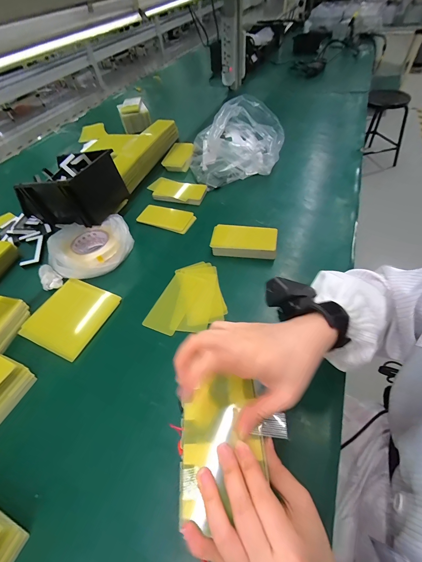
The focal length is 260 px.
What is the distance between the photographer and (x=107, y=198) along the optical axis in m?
0.66

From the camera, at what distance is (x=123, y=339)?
0.46 m

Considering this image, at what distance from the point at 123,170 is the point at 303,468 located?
0.79 meters

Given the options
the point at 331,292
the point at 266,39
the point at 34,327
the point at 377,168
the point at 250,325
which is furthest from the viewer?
the point at 377,168

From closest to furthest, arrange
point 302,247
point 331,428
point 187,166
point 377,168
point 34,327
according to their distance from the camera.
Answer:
point 331,428 → point 34,327 → point 302,247 → point 187,166 → point 377,168

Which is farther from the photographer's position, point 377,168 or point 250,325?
point 377,168

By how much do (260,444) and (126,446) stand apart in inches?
9.65

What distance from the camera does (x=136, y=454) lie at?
0.37m

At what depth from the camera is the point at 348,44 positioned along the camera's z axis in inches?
50.74

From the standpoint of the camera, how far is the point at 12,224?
67.6cm

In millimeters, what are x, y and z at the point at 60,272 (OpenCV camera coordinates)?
(-322, -18, 549)

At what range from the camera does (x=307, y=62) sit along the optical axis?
1.24m

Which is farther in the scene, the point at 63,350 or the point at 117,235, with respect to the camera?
the point at 117,235

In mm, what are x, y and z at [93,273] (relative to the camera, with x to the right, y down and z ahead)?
(-250, -15, 547)

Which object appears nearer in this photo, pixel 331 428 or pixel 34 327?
pixel 331 428

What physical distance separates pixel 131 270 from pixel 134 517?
425 millimetres

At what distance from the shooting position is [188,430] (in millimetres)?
238

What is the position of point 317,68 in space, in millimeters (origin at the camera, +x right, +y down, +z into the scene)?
(481, -958, 1156)

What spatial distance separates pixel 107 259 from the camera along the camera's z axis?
558mm

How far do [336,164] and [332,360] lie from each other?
67.5 cm

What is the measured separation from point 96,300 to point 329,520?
484 millimetres

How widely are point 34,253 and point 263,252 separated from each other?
0.54 m

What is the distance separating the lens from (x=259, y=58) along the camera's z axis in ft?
4.11
